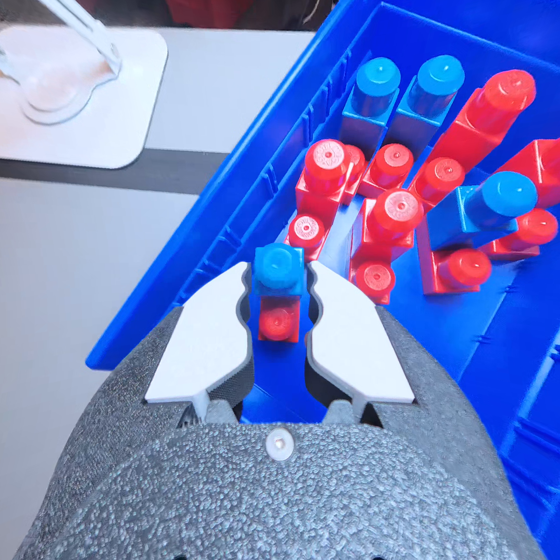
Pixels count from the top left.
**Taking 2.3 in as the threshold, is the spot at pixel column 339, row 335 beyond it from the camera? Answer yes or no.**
Yes

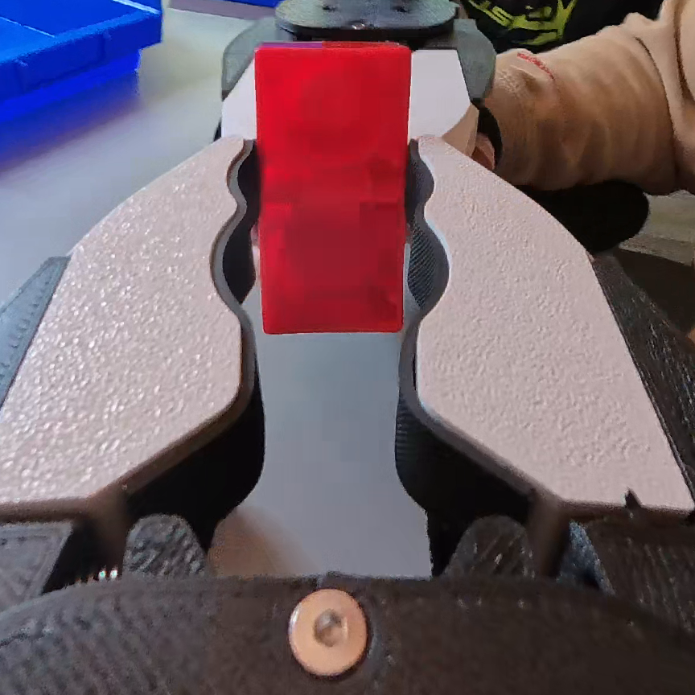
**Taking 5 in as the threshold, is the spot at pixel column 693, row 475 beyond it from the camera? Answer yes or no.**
No

